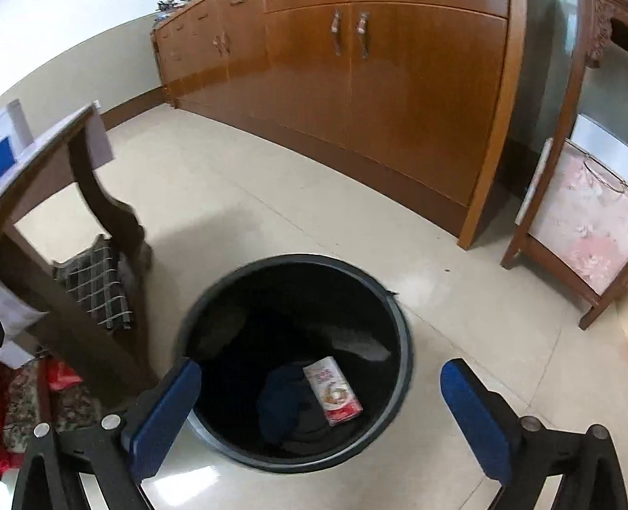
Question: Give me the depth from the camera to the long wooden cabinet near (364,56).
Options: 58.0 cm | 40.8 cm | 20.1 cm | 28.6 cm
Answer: 58.0 cm

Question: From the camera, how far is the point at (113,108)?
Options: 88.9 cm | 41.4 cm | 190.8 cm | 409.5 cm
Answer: 190.8 cm

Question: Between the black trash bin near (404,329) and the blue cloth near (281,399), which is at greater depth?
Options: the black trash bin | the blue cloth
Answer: the blue cloth

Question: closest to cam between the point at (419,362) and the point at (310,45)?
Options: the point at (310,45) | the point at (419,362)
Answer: the point at (419,362)

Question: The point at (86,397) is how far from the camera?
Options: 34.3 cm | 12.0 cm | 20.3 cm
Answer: 34.3 cm

